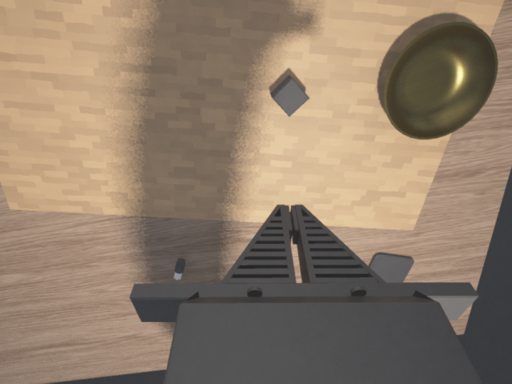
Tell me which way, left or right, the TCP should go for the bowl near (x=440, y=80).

right

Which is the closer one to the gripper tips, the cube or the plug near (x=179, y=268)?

cube

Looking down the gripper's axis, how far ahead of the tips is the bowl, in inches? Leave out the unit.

10.6

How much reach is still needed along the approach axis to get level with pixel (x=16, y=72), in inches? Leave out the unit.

10.6

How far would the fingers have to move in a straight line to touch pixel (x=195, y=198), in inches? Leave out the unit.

12.7

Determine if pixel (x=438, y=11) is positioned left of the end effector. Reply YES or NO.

NO

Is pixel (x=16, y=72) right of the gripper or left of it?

left

